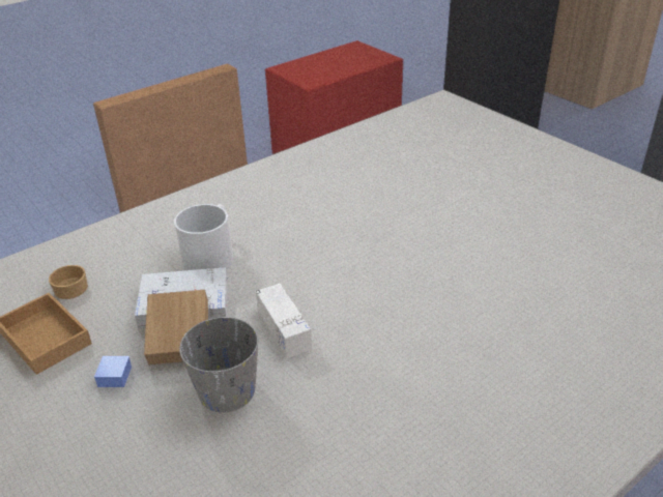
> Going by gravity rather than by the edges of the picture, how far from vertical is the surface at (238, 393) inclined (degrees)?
8 degrees
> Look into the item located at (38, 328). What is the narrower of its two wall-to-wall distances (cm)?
8.2 cm
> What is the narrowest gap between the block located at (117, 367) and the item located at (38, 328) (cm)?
5.8 cm
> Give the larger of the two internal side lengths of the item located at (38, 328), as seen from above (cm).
12.0 cm
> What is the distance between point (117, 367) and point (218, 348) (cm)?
14.7 cm
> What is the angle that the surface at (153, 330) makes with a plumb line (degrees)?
72 degrees
